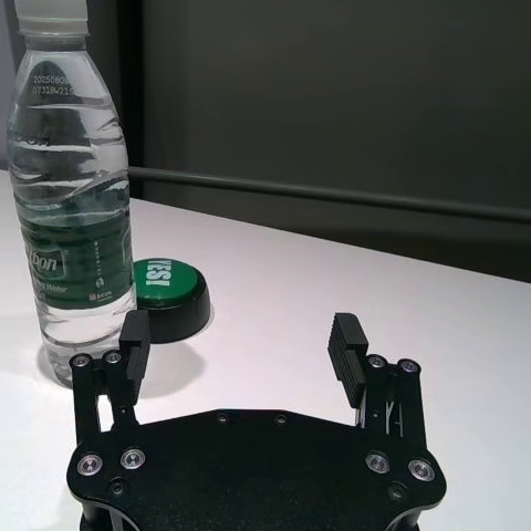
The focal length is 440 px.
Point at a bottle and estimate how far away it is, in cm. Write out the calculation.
Pixel: (68, 157)
Edge pixels: (14, 195), (128, 184)
Apparent span = sqrt((128 - 14)**2 + (195 - 184)**2) = 115 px
Real span ~ 5.5 cm
Depth = focal length * real span / apparent span = 440 * 5.5 / 115 = 21.0 cm
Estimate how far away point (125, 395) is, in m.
0.140
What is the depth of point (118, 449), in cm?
10.4
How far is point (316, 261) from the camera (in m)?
0.441
